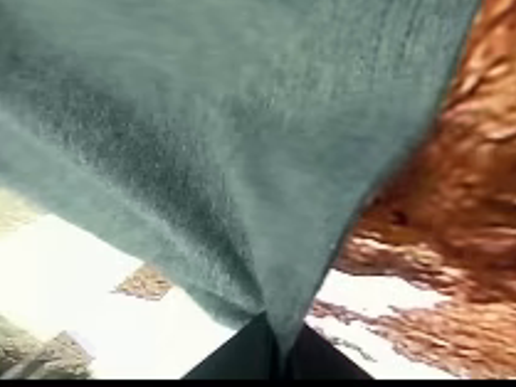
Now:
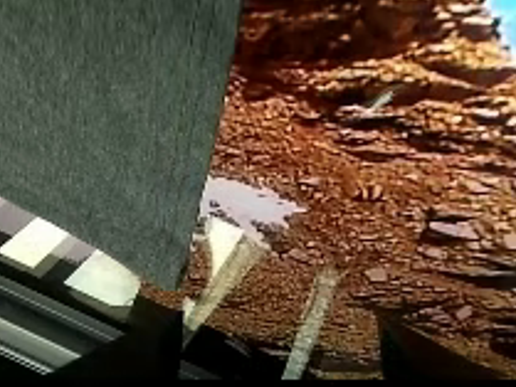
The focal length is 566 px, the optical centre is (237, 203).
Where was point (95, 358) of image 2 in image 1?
on the gripper
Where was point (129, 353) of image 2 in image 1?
on the gripper
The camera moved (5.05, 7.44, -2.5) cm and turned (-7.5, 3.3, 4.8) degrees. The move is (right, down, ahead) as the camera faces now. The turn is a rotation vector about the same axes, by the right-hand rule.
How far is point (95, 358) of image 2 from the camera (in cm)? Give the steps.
Match in image 1: it moves with the camera, so can't triangulate
Depth ~ 15.2 cm
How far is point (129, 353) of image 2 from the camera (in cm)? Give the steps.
Match in image 1: it moves with the camera, so can't triangulate
Depth ~ 16.4 cm
